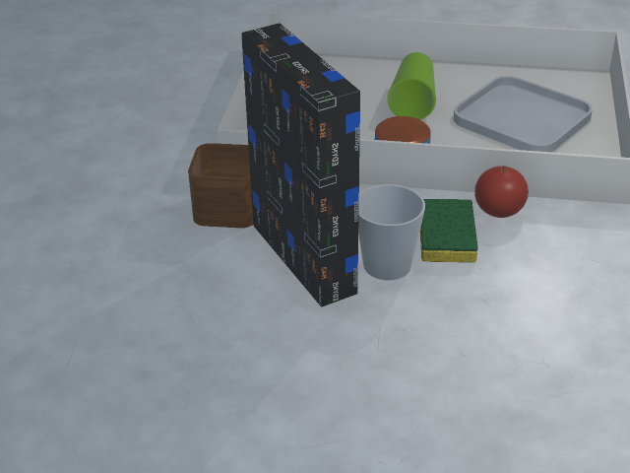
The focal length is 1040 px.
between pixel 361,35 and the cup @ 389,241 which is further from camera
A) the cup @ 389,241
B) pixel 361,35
B
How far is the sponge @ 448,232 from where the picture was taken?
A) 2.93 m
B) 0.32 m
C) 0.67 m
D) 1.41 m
D
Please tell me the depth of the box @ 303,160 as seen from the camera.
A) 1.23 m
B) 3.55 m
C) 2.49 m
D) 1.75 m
A
